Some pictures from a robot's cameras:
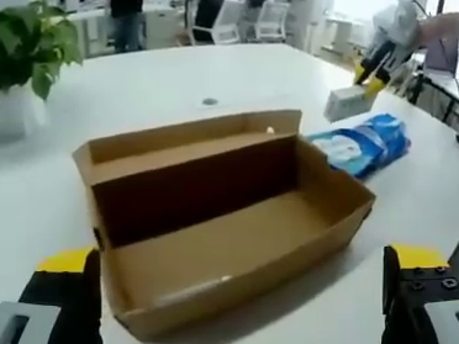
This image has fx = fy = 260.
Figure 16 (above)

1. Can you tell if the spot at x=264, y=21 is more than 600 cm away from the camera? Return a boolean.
False
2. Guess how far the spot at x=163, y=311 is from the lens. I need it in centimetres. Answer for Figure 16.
18.2
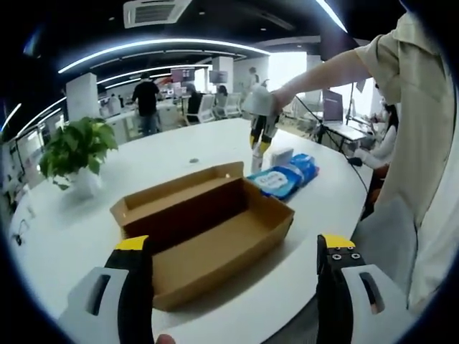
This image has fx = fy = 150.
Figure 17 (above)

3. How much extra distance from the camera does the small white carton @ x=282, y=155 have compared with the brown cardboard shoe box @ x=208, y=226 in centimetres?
21.0
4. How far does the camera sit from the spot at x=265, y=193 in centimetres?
31.1
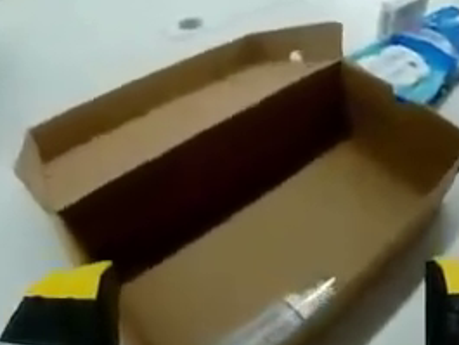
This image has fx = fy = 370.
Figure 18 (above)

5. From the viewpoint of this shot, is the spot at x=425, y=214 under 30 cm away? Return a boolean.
True
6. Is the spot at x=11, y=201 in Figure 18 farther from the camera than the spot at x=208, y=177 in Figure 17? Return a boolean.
False
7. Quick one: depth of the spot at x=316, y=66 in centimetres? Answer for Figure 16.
97.1
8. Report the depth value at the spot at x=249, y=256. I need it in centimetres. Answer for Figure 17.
21.3
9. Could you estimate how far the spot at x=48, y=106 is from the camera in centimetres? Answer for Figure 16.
57.0
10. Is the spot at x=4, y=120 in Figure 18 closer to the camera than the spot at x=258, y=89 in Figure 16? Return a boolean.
True
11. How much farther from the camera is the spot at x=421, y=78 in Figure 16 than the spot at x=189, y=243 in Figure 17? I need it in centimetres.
46.9
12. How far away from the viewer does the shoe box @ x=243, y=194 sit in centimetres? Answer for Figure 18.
34.0
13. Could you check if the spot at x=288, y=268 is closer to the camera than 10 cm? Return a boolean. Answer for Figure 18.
False
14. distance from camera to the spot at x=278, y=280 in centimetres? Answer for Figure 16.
25.8
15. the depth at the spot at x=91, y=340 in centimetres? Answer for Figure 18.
7.9
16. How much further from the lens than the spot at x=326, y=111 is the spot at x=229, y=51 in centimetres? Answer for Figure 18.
8.2
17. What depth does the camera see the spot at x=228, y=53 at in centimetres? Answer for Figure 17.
465.9
